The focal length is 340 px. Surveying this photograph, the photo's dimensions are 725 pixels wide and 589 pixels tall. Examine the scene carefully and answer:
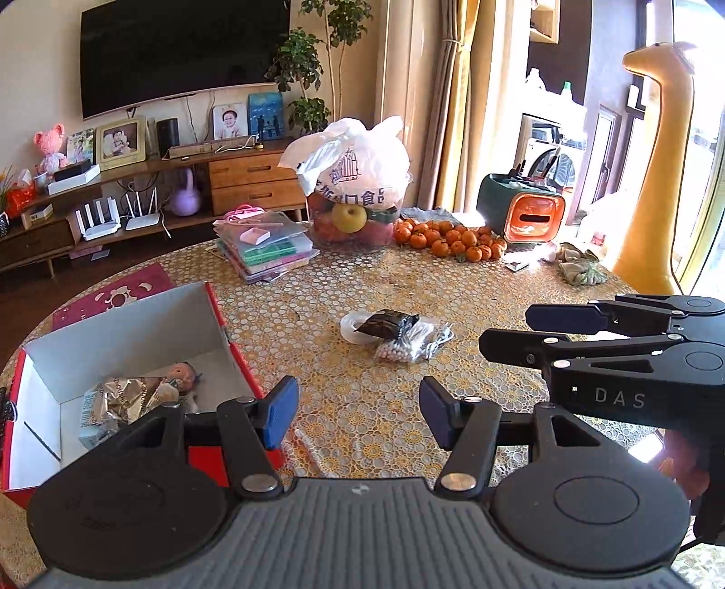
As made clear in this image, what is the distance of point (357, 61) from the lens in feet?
4.944

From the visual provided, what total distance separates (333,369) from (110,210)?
181.4cm

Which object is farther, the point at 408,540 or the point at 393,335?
the point at 393,335

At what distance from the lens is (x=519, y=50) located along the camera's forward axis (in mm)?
1223

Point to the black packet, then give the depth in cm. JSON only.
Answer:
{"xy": [385, 324], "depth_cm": 43.6}

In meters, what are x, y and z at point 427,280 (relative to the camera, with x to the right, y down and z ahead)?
(0.122, -0.038, 0.607)

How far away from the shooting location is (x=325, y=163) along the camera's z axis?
1.737ft

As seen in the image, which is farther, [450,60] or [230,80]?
[230,80]

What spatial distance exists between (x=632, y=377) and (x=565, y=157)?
225.5 centimetres

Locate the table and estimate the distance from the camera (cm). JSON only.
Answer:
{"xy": [476, 290], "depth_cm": 59.3}

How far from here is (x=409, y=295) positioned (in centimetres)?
56.8

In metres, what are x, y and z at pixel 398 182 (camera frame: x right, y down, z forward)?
(0.073, -0.226, 0.614)

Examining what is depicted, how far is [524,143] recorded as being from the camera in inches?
61.68

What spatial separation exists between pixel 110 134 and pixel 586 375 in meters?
2.182

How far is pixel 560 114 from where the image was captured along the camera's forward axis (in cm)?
157.1

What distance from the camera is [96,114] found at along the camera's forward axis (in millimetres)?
1217

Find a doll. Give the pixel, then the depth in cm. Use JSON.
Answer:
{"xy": [181, 374], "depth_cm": 35.2}

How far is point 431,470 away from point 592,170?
269.9 centimetres

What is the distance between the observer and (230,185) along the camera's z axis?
5.044 feet

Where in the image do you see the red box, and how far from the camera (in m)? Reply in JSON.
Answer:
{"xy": [227, 333], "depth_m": 0.322}

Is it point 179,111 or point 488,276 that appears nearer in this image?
point 488,276

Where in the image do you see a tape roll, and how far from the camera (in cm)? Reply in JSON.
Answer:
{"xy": [351, 327], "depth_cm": 47.6}
